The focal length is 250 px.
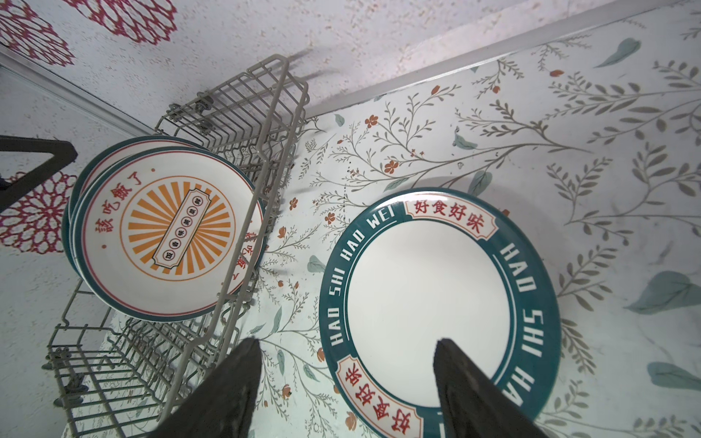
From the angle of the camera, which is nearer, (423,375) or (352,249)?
(423,375)

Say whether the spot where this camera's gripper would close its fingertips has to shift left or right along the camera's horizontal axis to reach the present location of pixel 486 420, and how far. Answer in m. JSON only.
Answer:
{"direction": "right", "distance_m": 0.036}

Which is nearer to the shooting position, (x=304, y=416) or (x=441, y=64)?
(x=304, y=416)

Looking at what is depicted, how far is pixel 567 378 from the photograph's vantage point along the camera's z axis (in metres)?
0.145

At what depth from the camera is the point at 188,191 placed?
0.938ft

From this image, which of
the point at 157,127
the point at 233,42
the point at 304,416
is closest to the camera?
the point at 304,416

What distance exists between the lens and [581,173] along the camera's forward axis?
0.175 metres

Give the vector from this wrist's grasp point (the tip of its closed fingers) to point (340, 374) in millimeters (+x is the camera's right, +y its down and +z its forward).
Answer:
(-5, 76, 110)

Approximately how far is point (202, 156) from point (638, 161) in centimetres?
38.4

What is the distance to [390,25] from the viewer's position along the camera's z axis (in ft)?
0.961

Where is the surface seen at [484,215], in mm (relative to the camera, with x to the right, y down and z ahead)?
(103, 1, 186)

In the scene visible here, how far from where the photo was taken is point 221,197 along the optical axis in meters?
0.312

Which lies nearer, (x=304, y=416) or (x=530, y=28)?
(x=304, y=416)

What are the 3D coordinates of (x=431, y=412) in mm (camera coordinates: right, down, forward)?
(57, 129, 168)

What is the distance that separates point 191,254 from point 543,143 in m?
0.366

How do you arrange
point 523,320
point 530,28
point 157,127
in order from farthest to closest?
point 157,127 → point 530,28 → point 523,320

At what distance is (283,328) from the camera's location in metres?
0.276

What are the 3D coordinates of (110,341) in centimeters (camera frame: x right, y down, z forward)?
(-44.5, 22.5, 45.8)

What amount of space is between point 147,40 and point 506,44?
51.1cm

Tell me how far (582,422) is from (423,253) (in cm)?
12.6

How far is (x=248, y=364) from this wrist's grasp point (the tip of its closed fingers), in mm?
35

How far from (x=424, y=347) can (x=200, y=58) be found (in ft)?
1.629

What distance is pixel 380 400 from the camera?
186 millimetres

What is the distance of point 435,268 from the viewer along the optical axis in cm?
20.3

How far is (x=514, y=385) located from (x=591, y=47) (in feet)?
0.821

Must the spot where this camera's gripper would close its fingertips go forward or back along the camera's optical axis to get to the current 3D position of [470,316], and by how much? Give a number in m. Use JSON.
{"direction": "forward", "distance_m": 0.085}

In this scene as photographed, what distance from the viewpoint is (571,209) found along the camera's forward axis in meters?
0.171
